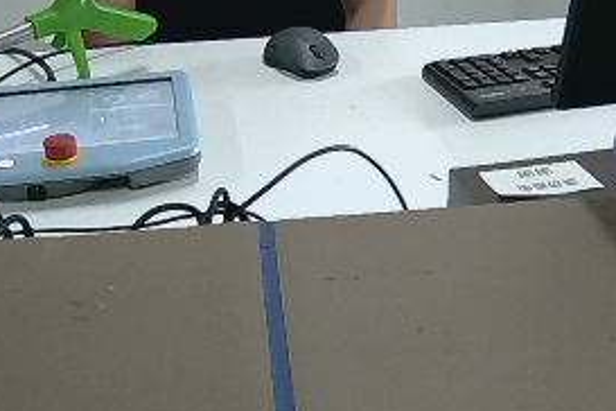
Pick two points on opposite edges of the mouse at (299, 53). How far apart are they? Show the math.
Real span ≈ 8.6 cm
Endpoints: (265, 53), (337, 53)
Span in pixels = 337 − 265 = 72 px
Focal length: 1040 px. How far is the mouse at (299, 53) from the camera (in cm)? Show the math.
Depth = focal length × real span / span in pixels = 1040 × 8.6 / 72 = 124.2 cm
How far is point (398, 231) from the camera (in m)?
0.65
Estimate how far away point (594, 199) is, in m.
0.68
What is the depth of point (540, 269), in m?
0.60
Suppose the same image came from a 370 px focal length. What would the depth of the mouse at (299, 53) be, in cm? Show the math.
Depth = focal length × real span / span in pixels = 370 × 8.6 / 72 = 44.2 cm
